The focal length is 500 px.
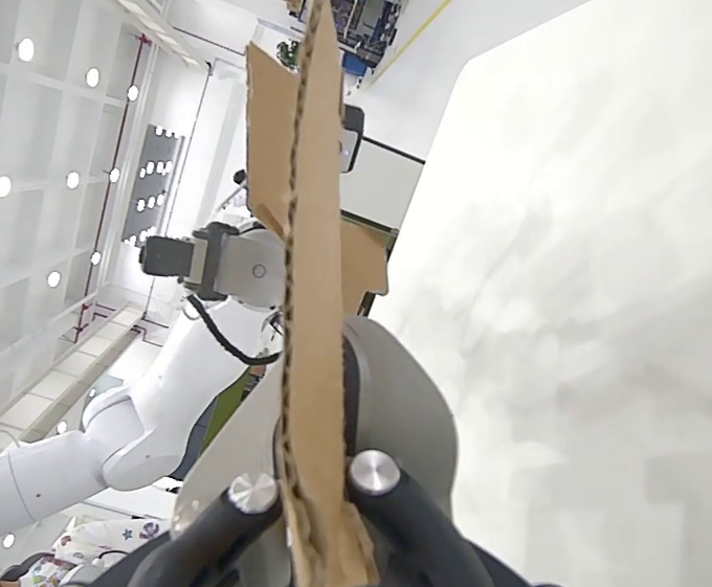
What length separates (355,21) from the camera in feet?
14.46

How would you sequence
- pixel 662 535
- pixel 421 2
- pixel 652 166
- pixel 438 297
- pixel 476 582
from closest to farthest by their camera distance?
pixel 476 582 < pixel 662 535 < pixel 652 166 < pixel 438 297 < pixel 421 2

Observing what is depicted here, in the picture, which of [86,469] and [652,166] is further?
[86,469]

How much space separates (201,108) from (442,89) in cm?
427.4

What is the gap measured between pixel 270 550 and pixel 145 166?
6.98 m

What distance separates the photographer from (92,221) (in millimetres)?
6417

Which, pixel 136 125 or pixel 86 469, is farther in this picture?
pixel 136 125

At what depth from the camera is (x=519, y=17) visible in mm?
2011

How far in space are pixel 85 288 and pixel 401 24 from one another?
16.751ft

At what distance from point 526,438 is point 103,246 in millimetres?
7175

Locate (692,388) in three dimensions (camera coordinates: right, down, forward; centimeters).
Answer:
(13.4, 3.7, 19.5)

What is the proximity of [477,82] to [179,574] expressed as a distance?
1.927ft

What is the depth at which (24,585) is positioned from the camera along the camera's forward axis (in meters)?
0.79

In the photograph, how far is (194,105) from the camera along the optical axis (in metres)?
6.13

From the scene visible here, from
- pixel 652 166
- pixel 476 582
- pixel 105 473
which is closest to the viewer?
pixel 476 582

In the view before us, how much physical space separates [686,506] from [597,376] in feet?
0.27

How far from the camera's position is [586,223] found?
0.30m

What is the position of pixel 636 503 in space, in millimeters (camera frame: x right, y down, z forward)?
(117, 87, 201)

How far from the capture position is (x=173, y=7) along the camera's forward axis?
18.161ft

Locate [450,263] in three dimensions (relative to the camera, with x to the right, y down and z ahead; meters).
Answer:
(0.089, -0.031, 0.486)

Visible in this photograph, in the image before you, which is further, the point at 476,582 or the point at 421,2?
the point at 421,2

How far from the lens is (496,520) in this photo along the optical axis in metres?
0.29

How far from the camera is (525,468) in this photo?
28.2 centimetres
